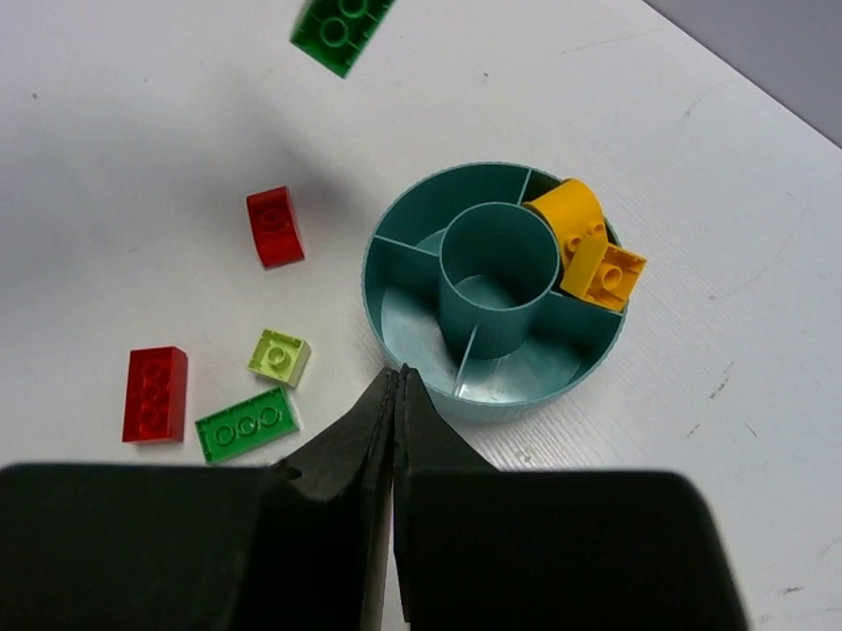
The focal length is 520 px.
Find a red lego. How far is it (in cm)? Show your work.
Location: (155, 391)
Edges: (152, 441), (158, 348)
Span in the image = √((158 − 152)² + (441 − 348)²) = 93 px
Actual span ≈ 6.4 cm
Depth = focal length × actual span ÷ span in the image = 520 × 6.4 ÷ 93 = 35.8 cm
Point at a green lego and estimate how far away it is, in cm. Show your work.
Location: (261, 420)
Edges: (201, 444), (290, 407)
Span in the image = √((290 − 201)² + (444 − 407)²) = 96 px
Actual span ≈ 6.5 cm
Depth = focal length × actual span ÷ span in the image = 520 × 6.5 ÷ 96 = 35.2 cm
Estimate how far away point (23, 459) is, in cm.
35.8
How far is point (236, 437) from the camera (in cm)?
35.0
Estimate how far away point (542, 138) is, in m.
0.428
